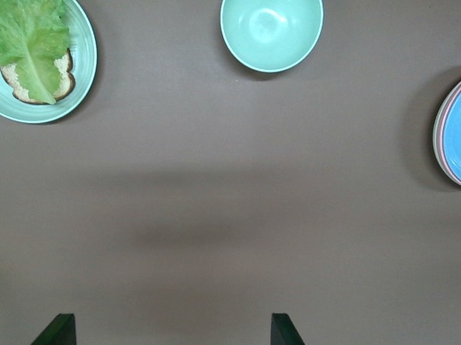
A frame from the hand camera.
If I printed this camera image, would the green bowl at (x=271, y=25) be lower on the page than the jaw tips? no
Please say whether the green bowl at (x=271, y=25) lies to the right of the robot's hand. yes
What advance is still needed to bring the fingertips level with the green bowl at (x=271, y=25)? around 13.0 inches
